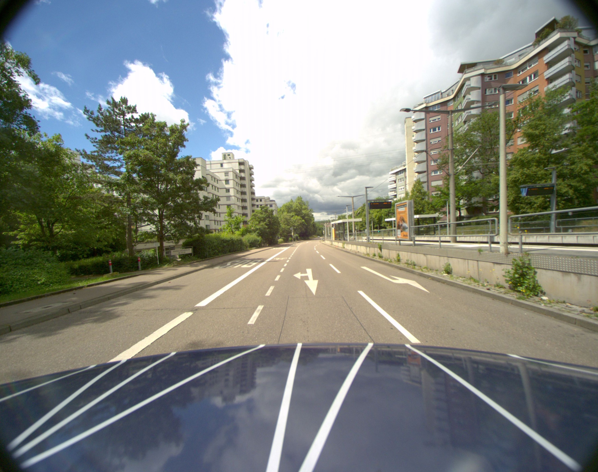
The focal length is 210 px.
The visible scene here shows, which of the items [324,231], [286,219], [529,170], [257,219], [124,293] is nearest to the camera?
[124,293]

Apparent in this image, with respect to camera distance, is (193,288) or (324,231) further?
(324,231)

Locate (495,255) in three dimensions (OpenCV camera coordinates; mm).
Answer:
(5647, 480, 6073)

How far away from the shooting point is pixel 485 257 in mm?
5743

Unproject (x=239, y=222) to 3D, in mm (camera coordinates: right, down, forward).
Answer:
(-10685, -2835, 36796)

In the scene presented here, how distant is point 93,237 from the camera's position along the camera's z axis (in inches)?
721

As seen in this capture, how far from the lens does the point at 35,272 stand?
7.69m

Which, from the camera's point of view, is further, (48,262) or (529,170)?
(529,170)

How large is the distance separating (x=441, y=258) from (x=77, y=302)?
11411 mm

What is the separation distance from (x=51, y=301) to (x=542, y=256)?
13384mm

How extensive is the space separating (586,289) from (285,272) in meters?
8.82

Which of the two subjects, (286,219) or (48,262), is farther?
(286,219)

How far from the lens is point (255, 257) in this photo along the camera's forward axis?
18.7 metres

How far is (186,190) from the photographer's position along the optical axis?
14902mm

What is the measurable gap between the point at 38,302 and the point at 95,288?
1.61 meters

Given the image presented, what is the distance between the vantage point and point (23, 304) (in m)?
5.61

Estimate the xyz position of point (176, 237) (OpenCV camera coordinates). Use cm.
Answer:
(-869, -10, 1478)

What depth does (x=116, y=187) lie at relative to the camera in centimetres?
1160

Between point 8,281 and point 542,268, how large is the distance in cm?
1484

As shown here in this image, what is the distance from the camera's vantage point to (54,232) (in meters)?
17.7

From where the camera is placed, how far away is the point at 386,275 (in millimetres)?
8521

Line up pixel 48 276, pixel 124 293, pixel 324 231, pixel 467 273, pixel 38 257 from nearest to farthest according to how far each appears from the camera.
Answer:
pixel 467 273, pixel 124 293, pixel 48 276, pixel 38 257, pixel 324 231

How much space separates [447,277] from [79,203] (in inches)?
1043
